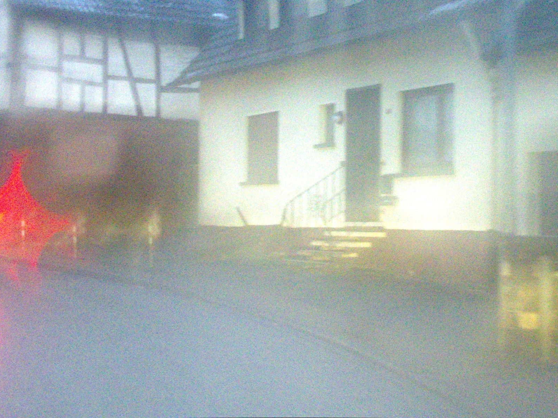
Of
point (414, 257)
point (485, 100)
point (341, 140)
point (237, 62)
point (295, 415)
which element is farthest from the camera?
point (237, 62)

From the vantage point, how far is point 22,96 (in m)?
25.9

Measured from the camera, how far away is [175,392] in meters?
8.98

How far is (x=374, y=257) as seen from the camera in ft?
63.9

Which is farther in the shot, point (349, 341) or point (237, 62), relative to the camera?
point (237, 62)

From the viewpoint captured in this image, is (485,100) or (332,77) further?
(332,77)

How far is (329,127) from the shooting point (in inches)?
845

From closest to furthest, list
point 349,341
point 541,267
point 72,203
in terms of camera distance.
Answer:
1. point 541,267
2. point 349,341
3. point 72,203

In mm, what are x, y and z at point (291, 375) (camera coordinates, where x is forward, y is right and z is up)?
(9653, 99, -1335)

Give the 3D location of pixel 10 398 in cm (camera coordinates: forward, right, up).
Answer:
(871, -196, -137)

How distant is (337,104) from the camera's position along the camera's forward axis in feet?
69.8

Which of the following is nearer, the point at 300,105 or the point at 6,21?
the point at 300,105

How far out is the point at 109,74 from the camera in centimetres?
2667

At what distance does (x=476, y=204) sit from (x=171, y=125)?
11.5m

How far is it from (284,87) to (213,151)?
375 cm

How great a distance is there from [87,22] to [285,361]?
17251 millimetres

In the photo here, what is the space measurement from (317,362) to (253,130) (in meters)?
14.5

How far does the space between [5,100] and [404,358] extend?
18.2m

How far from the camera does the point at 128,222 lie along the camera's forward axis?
26.7 meters

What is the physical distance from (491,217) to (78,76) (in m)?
12.2

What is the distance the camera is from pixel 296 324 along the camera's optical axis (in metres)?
12.8

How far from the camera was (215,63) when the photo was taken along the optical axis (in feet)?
83.0

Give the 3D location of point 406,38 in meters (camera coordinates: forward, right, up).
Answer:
(19.24, 2.06, 2.73)
